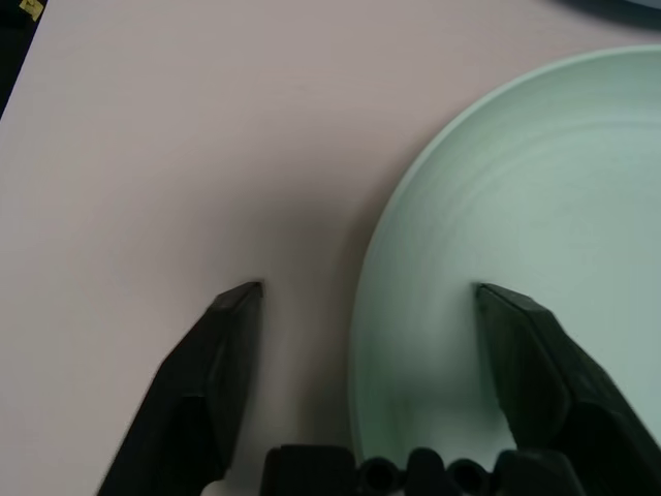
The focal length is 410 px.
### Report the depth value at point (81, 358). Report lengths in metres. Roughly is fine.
0.13 m

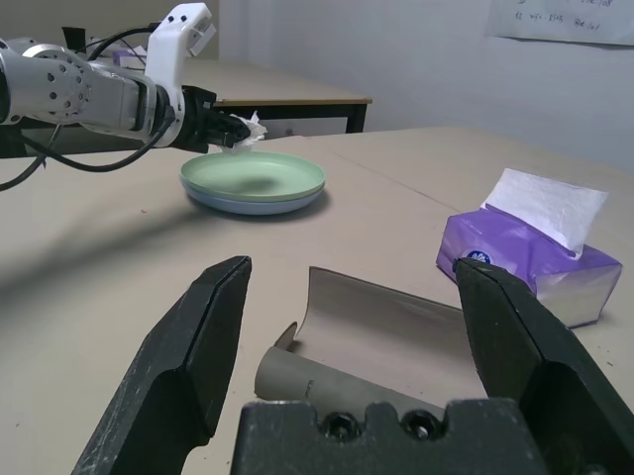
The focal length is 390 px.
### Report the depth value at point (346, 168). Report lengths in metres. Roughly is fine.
0.69 m

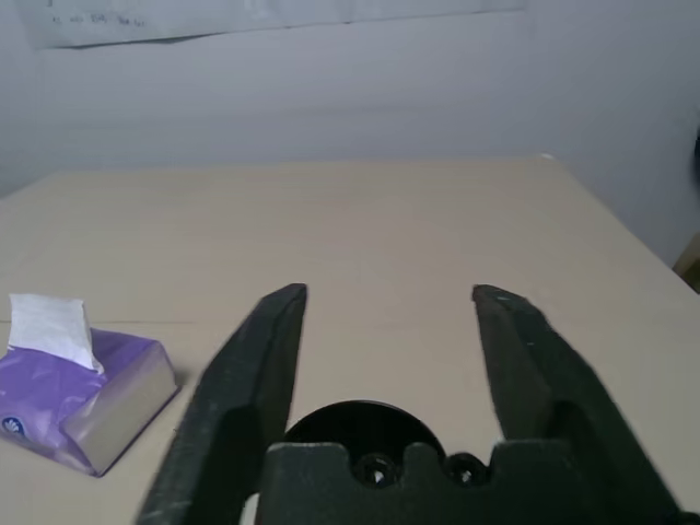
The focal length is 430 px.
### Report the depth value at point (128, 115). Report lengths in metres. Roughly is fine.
1.30 m

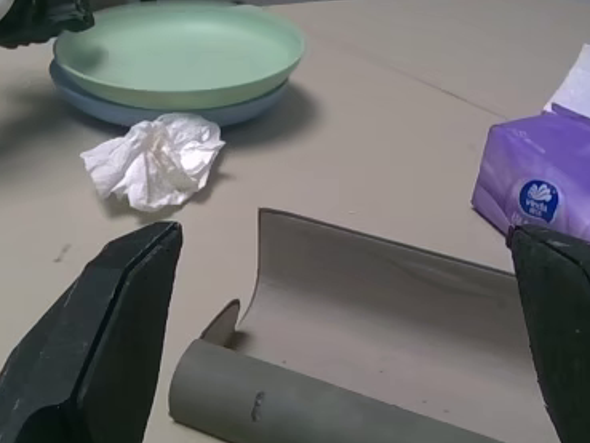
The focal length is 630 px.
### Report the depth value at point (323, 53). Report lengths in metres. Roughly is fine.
0.67 m

